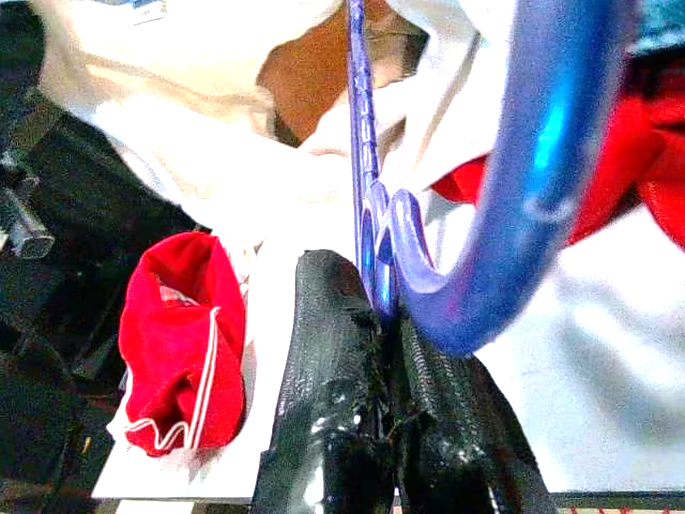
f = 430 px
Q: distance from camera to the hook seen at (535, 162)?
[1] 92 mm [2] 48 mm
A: 2
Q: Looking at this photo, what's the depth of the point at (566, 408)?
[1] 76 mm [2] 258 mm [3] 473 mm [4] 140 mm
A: 4
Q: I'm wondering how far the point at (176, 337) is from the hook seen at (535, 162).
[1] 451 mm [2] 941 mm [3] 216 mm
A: 1
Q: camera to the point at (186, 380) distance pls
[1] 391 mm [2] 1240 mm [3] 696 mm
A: 1
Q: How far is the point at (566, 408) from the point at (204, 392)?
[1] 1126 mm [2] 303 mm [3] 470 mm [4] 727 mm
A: 2
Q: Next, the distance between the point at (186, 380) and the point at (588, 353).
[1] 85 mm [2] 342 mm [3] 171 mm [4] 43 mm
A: 2
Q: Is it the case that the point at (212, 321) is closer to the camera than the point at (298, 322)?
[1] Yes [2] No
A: 2
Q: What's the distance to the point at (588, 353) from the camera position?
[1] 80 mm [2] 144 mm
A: 2
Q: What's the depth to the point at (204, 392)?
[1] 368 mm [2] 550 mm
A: 1
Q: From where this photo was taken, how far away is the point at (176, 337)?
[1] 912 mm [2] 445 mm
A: 2
